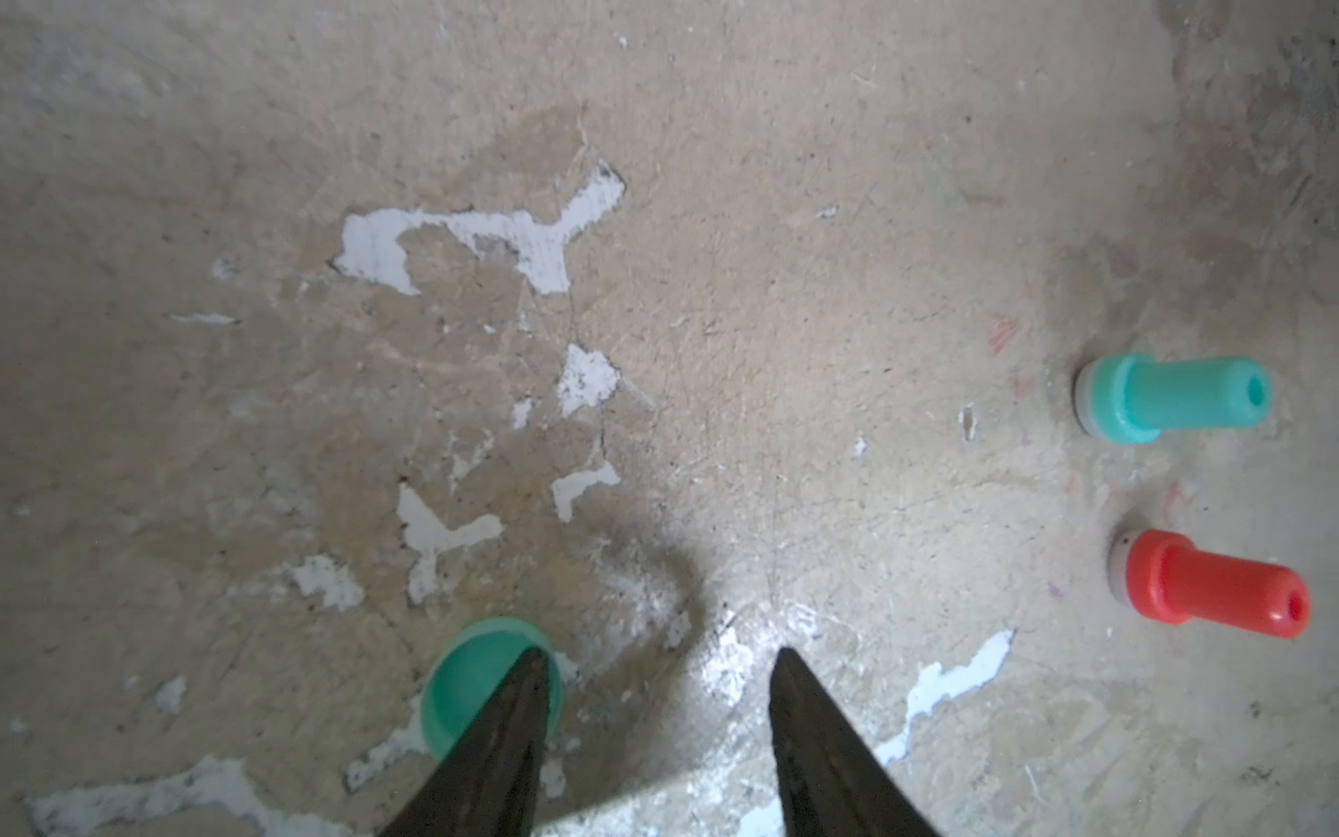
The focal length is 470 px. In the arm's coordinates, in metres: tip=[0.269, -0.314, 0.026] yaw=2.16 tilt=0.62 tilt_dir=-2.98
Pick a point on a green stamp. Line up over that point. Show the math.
Green stamp: pixel (1175, 397)
Where the gripper would land: (647, 649)
Gap right in the image ≈ 0.142 m
Gap up in the image ≈ 0.056 m
Image right, in the arm's axes = (cos(yaw), sin(yaw)) = (cos(2.16), sin(2.16)) = (-0.556, 0.831)
Image up, in the arm's axes = (-sin(yaw), cos(yaw)) = (-0.831, -0.556)
Move = gap right × image right + gap up × image up = 0.142 × (-0.556, 0.831) + 0.056 × (-0.831, -0.556) = (-0.125, 0.087) m
Target = tip + move = (0.269, -0.314) + (-0.125, 0.087) = (0.144, -0.227) m
Distance to move = √((-0.125)² + 0.087²) = 0.152 m
Lined up before moving (within 0.02 m)? 0.152 ≥ 0.02, so no
